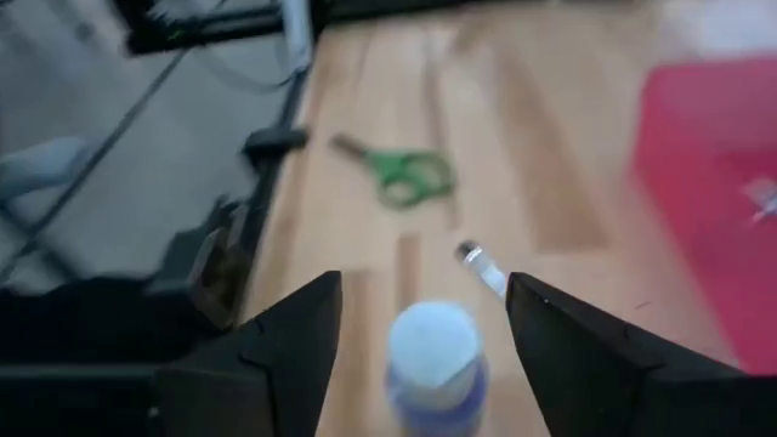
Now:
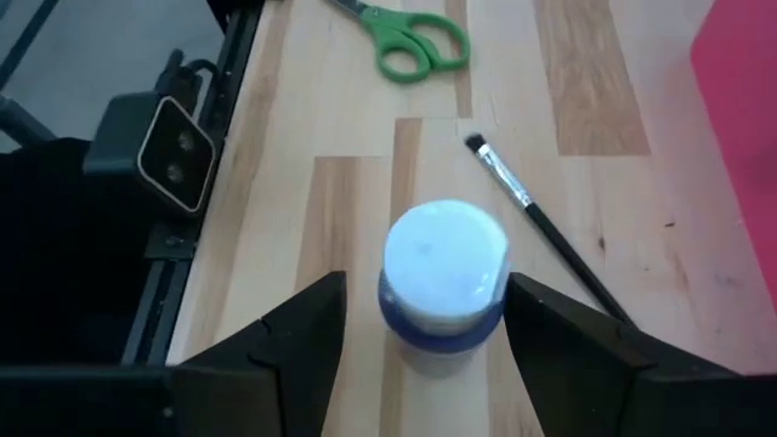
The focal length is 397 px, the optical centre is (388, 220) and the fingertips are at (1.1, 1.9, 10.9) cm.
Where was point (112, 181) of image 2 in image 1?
[168, 300]
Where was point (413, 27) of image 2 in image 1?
[407, 163]
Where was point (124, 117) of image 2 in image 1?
[181, 248]
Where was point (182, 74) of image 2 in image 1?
[224, 213]
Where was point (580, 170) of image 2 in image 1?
[556, 265]
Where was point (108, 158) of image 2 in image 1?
[168, 281]
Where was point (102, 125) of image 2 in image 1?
[168, 254]
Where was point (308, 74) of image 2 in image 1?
[324, 206]
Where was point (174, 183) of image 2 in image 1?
[214, 300]
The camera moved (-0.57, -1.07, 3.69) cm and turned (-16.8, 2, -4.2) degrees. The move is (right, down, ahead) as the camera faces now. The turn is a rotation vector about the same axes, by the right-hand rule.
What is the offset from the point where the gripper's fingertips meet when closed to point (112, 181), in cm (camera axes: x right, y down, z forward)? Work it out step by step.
Match in image 1: (168, 300)
Lens distortion: small
Without the rotation = (168, 300) rotated by (16.8, -2, 4.2) degrees = (151, 166)
Shift in x = 151 - 112 = 39 px
Pixels from centre = 151 - 388 = -237 px
Depth = (focal length × move right - pixels from centre × move ahead) / shift = (397 × (-0.57) - (-237) × 3.69) / 39 = (-226.29 - (-874.53)) / 39 = 648.24 / 39 = 16.6 cm
Right of the camera ≈ -11.7 cm
Down from the camera ≈ -1.7 cm
From the fingertips = (right, down, depth) - fingertips = (-11.7, -1.7, 16.6) - (1.1, 1.9, 10.9) = (-12.8, -3.6, 5.7) cm
Between the fingers? no
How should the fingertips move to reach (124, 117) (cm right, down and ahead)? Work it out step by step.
Match in image 1: (181, 248)
Lens distortion: small
Without the rotation = (181, 248) rotated by (16.8, -2, 4.2) degrees = (159, 113)
Shift in x = 159 - 124 = 35 px
Pixels from centre = 159 - 388 = -229 px
Depth = (focal length × move right - pixels from centre × move ahead) / shift = (397 × (-0.57) - (-229) × 3.69) / 35 = (-226.29 - (-845.01)) / 35 = 618.72 / 35 = 17.7 cm
Right of the camera ≈ -11.9 cm
Down from the camera ≈ -4.7 cm
From the fingertips = (right, down, depth) - fingertips = (-11.9, -4.7, 17.7) - (1.1, 1.9, 10.9) = (-13.0, -6.6, 6.8) cm
Between the fingers? no
